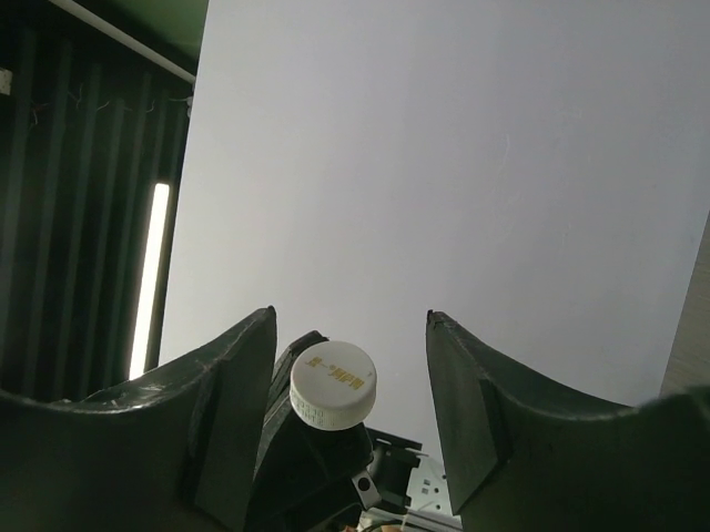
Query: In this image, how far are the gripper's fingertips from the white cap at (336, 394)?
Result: Approximately 1.2 inches.
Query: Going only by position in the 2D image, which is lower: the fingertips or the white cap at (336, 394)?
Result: The white cap at (336, 394).
